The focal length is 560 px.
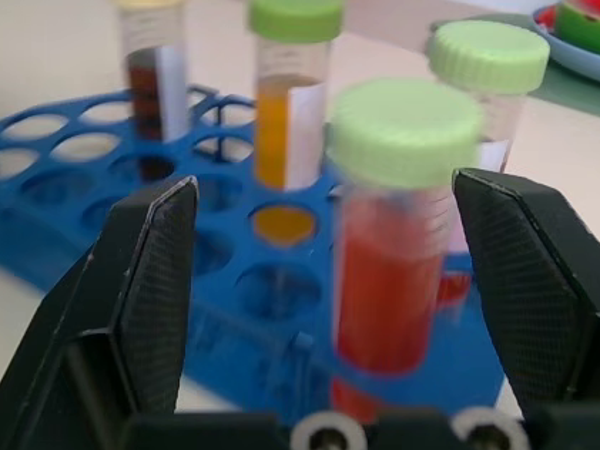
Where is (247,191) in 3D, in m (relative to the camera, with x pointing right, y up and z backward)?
(-0.021, 0.014, -0.227)

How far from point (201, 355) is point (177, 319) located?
12.4 centimetres

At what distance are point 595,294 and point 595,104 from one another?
1.374ft

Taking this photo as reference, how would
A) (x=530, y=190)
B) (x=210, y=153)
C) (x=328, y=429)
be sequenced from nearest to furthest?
(x=328, y=429), (x=530, y=190), (x=210, y=153)

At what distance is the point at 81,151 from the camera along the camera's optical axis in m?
0.279

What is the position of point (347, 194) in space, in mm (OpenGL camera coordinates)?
(11, 7, -133)

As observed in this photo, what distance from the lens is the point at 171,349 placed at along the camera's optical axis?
8.2cm

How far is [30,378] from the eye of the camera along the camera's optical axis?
0.060 metres

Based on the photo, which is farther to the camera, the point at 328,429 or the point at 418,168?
the point at 418,168

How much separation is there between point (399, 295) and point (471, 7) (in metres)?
0.572

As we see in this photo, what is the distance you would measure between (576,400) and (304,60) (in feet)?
0.493

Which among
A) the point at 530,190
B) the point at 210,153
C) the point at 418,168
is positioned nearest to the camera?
the point at 530,190

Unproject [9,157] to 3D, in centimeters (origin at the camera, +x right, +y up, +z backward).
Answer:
(-13.7, 3.2, -25.9)

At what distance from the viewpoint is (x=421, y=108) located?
12.3cm

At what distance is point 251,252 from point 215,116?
0.114m

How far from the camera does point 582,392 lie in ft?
0.230

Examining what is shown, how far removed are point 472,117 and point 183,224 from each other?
0.215 feet

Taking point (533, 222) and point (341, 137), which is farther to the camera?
point (341, 137)

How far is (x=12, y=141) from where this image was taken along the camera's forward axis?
24.6 centimetres

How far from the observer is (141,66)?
231 millimetres

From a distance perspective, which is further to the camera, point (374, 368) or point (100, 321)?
point (374, 368)

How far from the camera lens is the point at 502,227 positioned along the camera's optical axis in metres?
0.087

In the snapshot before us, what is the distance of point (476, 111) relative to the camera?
12.2 cm
